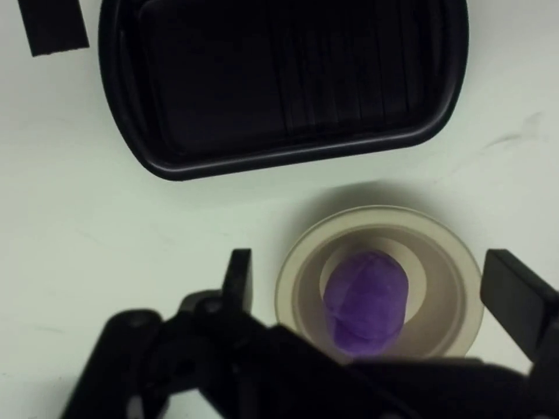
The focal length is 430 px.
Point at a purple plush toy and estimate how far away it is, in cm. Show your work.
Position in the image: (365, 291)
Opposite edges: (324, 304), (405, 304)
Apparent size = 405 - 324 = 81 px
Physical size ~ 5.8 cm
Depth = focal length * physical size / apparent size = 430 * 5.8 / 81 = 30.8 cm
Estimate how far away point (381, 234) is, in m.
0.34
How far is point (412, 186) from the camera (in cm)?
34.1
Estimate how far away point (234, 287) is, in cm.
12.8
